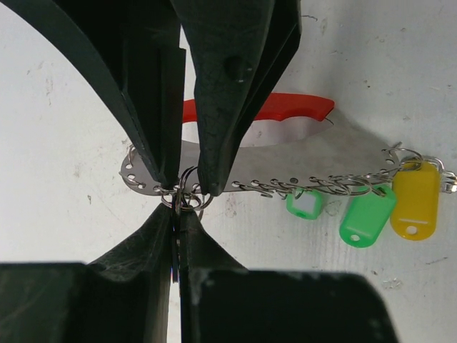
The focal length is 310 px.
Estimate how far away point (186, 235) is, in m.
0.101
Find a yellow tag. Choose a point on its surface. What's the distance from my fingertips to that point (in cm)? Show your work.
Where the fingertips would meet: pixel (177, 210), depth ~ 14.9 cm
Yellow tag: pixel (415, 201), depth ~ 17.8 cm
Forward = object depth - fingertip depth = 17.8 - 14.9 = 2.9 cm
Right of the fingertips ~ 13.7 cm
Down from the fingertips ~ -0.2 cm
Total distance = sqrt(forward**2 + right**2 + down**2) = sqrt(2.9**2 + 13.7**2 + (-0.2)**2) = 14.0 cm
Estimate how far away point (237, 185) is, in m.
0.158
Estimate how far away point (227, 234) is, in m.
0.265
